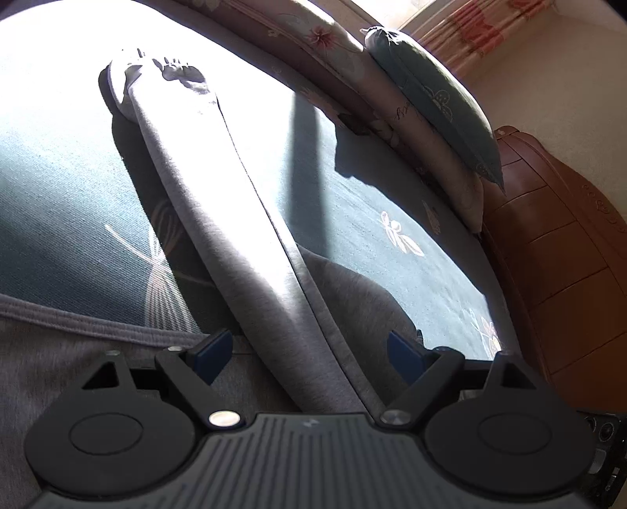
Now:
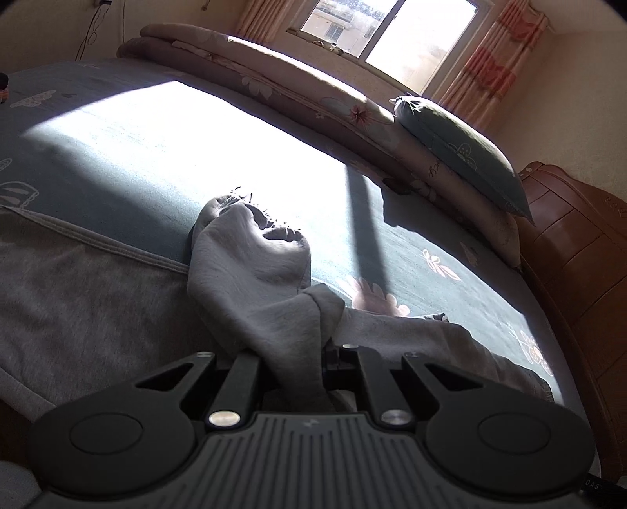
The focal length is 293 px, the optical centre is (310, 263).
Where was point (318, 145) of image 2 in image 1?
[262, 65]
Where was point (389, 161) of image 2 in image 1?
[349, 95]
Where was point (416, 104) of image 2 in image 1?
[394, 36]
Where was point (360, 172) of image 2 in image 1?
[311, 103]
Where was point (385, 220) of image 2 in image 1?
[336, 168]
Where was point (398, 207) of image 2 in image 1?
[353, 151]
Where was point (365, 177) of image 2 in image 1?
[316, 109]
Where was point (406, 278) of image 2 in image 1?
[357, 260]
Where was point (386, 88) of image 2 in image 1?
[357, 21]
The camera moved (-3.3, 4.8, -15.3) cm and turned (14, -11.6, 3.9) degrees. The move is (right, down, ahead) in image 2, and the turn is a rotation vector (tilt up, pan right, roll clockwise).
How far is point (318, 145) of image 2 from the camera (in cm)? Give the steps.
Same point in image 1: (262, 65)
Lens distortion: too large to triangulate
Estimated depth ~ 80.8 cm
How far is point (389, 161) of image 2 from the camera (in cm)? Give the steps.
Same point in image 1: (349, 95)
Lens distortion: too large to triangulate
Estimated depth ~ 96.4 cm
